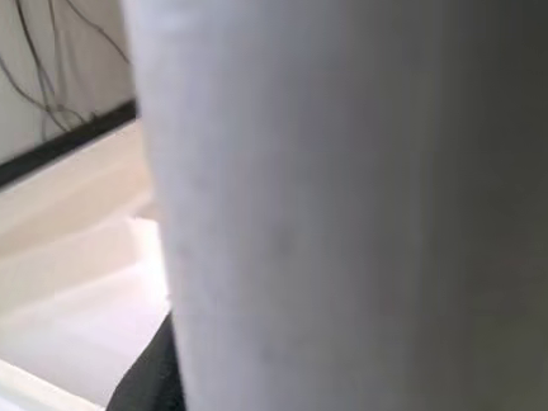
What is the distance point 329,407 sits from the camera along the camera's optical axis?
0.06m

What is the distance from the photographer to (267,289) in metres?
0.05

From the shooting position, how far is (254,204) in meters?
0.05

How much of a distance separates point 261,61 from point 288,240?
1.7 centimetres

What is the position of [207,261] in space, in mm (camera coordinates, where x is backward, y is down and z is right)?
(-55, 6, -7)

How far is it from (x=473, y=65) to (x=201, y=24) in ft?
0.08

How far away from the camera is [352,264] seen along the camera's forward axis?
48 millimetres

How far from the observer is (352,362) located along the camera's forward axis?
52mm

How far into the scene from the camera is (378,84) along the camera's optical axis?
4.2 cm

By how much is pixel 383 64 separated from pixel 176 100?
0.068ft

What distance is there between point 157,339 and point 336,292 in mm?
36

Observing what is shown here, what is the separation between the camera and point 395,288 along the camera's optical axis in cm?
4.8

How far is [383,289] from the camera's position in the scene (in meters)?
0.05

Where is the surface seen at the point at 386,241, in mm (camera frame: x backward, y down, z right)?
(-47, 3, 10)

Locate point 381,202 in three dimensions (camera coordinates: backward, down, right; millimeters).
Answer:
(-45, 0, 10)

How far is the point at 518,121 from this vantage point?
0.04m
